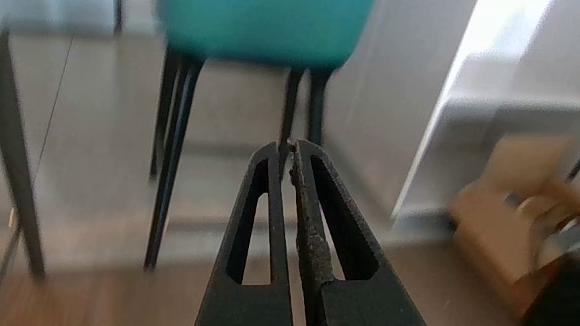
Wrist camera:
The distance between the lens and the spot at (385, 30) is 4.1 feet.
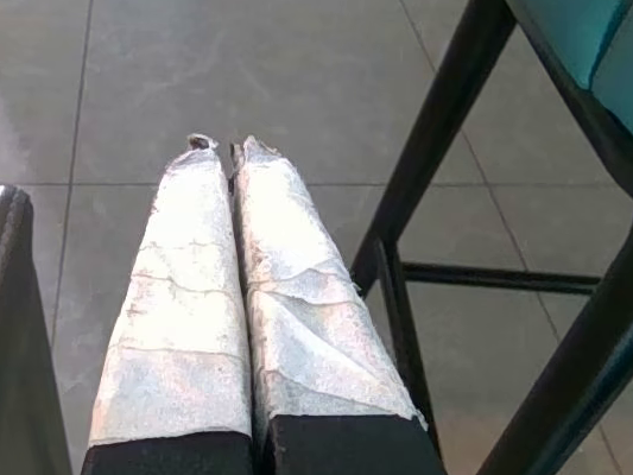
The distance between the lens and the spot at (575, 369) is 1.5 feet.
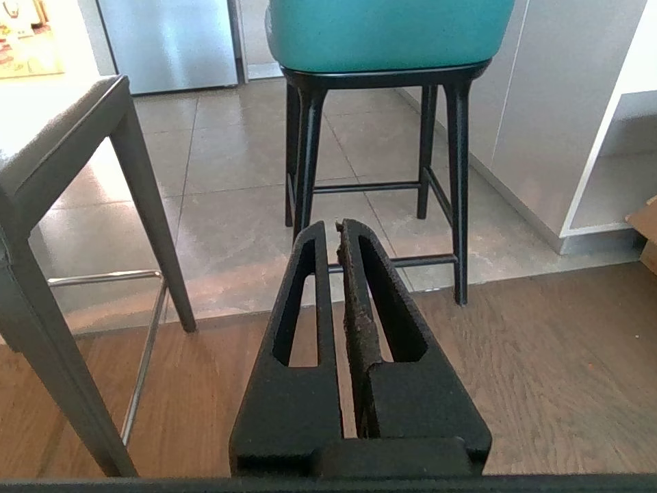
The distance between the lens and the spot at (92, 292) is 3.6 feet.
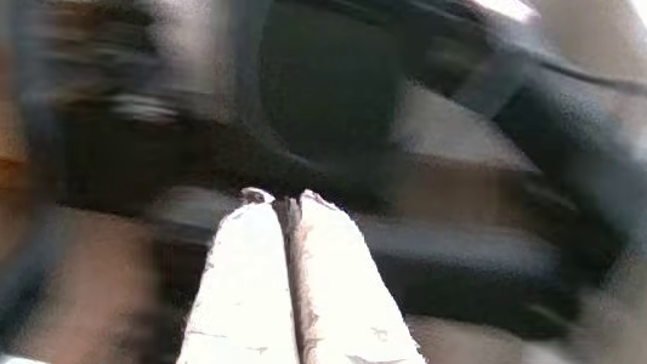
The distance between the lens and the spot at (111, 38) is 5.9 feet.
